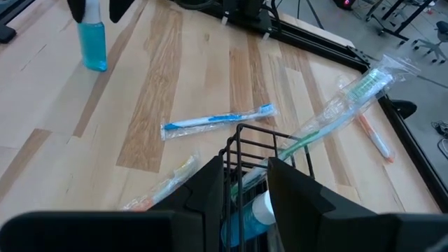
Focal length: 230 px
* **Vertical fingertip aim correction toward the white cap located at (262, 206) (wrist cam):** down
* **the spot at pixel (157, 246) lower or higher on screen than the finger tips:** lower
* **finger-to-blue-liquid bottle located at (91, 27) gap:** 0.26 m
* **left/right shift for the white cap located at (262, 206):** right: 0.02 m
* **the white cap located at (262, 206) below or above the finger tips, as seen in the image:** below
